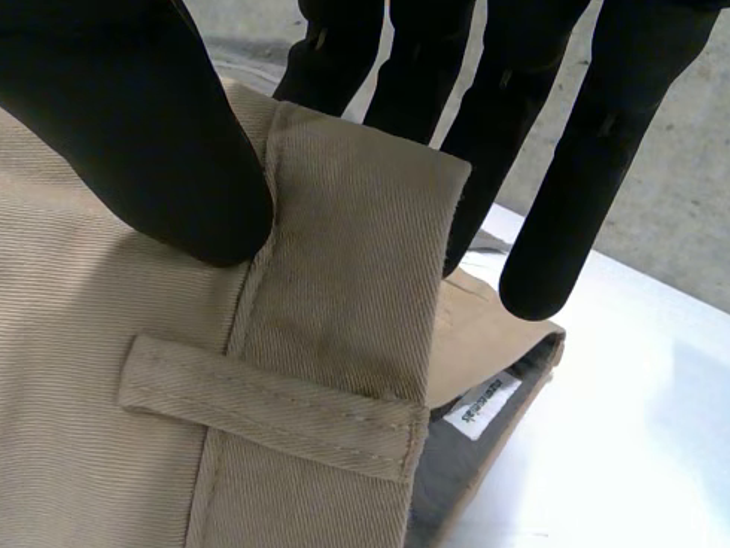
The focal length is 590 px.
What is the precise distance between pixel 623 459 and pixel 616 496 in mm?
27

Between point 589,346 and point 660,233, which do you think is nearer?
point 589,346

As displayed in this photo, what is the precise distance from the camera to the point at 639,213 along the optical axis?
565mm

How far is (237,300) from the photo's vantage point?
10.8 centimetres

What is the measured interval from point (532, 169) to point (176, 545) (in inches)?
22.05

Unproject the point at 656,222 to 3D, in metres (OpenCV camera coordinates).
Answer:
(0.275, -0.048, 0.559)

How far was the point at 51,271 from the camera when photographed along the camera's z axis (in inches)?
4.52

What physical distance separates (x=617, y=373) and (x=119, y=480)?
300mm

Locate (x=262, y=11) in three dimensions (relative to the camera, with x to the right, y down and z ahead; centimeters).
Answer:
(-11.3, -29.0, 65.5)

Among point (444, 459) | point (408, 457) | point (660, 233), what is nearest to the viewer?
point (408, 457)

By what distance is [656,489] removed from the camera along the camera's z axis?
255mm

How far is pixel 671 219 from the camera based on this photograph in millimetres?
553

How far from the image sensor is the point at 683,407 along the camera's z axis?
1.069ft

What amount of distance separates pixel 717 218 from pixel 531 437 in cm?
38.7

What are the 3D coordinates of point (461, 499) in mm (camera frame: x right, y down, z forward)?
(36, 84, 215)

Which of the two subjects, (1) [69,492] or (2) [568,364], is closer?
(1) [69,492]

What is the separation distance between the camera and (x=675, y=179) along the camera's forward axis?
543 millimetres

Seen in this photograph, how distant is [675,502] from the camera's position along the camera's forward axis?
0.252m

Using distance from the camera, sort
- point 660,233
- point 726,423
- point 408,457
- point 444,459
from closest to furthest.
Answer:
1. point 408,457
2. point 444,459
3. point 726,423
4. point 660,233

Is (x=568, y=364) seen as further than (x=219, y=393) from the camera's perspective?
Yes

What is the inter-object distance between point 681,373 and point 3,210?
14.73 inches

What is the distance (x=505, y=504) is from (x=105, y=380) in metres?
0.165

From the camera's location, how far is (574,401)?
0.963ft
